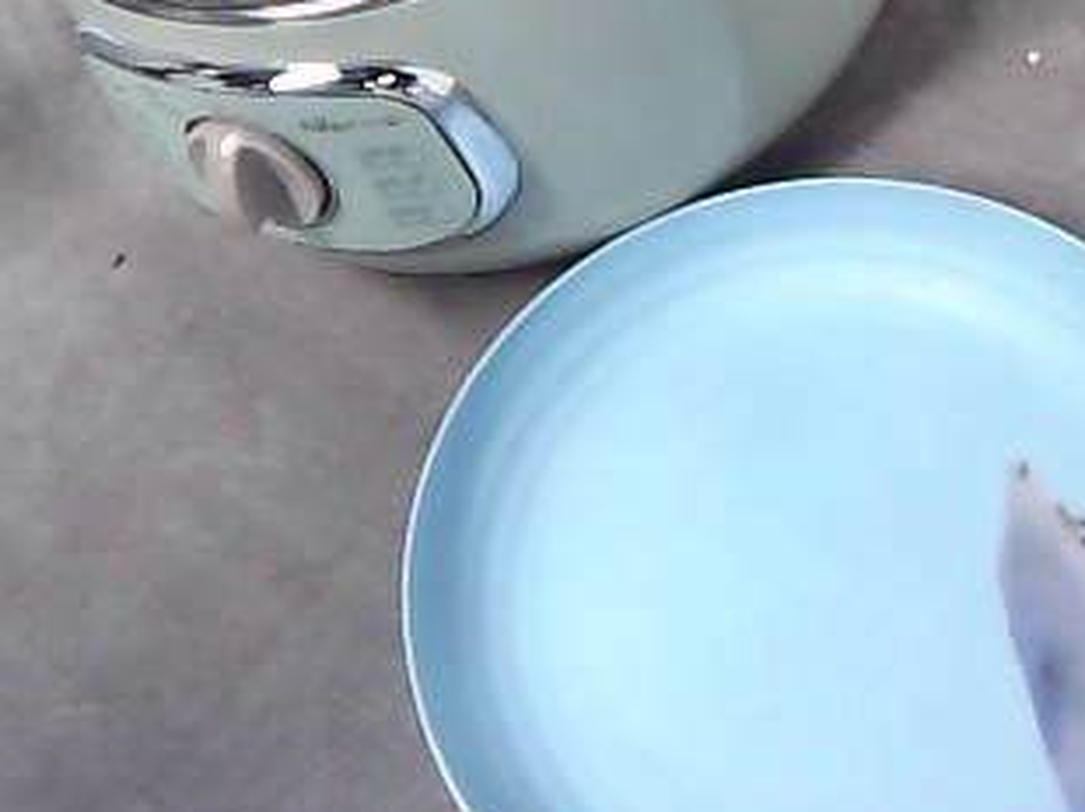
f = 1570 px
will need to grip the knob, how wide is it
I need it in inches. Digits only.
1.5
Distance of the plate at pixel [719, 698] relative to the knob at pixel [253, 176]? I need it in inches. Digits only.
6.7
